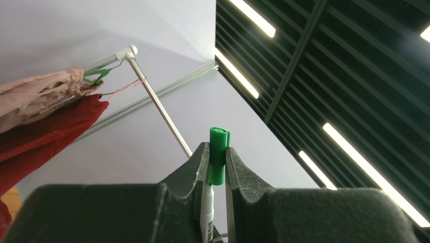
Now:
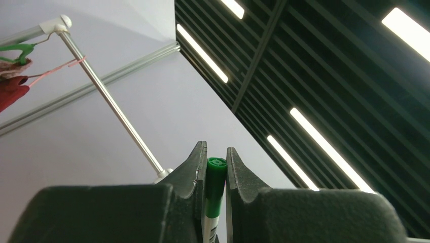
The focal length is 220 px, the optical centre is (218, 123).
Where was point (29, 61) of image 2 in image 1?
[102, 82]
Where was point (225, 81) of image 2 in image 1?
[256, 97]
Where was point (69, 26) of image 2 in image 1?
[136, 53]
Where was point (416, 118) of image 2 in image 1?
out of view
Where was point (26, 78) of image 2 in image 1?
[101, 95]
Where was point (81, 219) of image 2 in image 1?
on the gripper
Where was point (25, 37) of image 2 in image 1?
[104, 63]
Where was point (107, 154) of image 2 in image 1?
[155, 160]
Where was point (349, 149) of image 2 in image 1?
[389, 166]
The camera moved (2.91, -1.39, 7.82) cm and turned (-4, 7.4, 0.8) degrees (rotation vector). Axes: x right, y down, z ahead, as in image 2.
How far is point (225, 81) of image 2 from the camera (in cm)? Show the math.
Same point in image 1: (256, 97)
Lens distortion: small
Corrected for the turn = (256, 97) rotated by (4, -7.4, -0.8) degrees = (227, 81)
Shift in x = 227 − 225 = 2 px, too small to triangulate
Depth ≈ 282.1 cm
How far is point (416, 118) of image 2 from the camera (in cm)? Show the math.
Same point in image 1: out of view, so can't triangulate
Depth ≈ 138.2 cm
